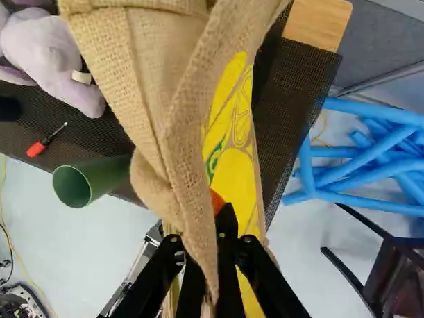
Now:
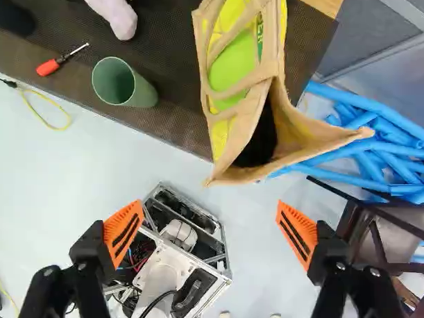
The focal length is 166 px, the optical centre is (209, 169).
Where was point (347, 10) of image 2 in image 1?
[357, 26]
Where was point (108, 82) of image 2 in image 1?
[74, 178]
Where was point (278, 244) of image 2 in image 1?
[305, 274]
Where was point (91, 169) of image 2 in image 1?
[110, 202]
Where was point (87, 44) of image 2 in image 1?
[65, 123]
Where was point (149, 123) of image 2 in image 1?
[133, 192]
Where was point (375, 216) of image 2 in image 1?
[415, 265]
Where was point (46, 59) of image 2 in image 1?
[34, 142]
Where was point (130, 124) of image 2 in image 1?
[115, 194]
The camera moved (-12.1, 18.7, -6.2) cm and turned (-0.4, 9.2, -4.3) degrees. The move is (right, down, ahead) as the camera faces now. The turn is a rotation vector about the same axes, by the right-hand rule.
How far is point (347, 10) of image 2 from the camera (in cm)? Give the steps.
Match in image 1: (357, 26)
Lens distortion: too large to triangulate
Depth by eye ≈ 51.9 cm
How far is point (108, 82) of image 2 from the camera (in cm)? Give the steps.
Match in image 1: (74, 178)
Lens distortion: small
Without the rotation = (74, 178) rotated by (0.4, -9.2, 4.3) degrees = (22, 165)
Parallax in x = 22 - 108 = -86 px
Pixels from centre = 22 - 209 = -187 px
Depth = (focal length · move right - pixels from centre · move ahead) / parallax = (166 · (-12.1) - (-187) · (-6.2)) / (-86) = (-2008.6 - 1159.4) / (-86) = -3168 / (-86) = 36.8 cm
